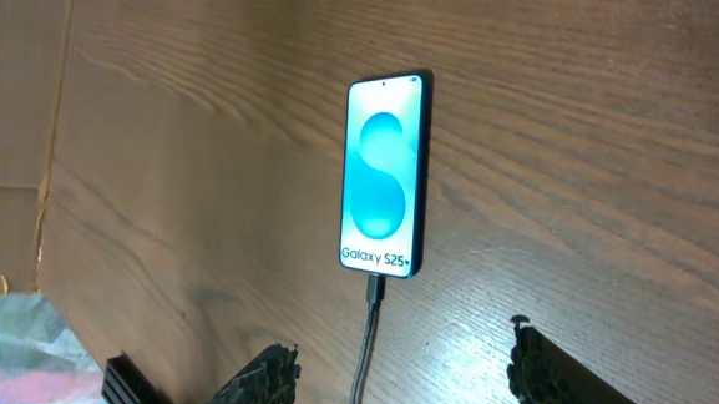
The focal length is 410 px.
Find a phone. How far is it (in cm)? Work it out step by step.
Pixel: (388, 120)
Edge pixels: (379, 273), (390, 75)
Size in the image = √((390 − 379)² + (273 − 75)²) = 198 px
Real size ≈ 15.8 cm
Distance from the camera = focal length × real size / size in the image = 410 × 15.8 / 198 = 32.7 cm
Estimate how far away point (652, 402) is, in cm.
23.5
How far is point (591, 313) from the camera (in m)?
0.251
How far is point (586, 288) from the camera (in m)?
0.253
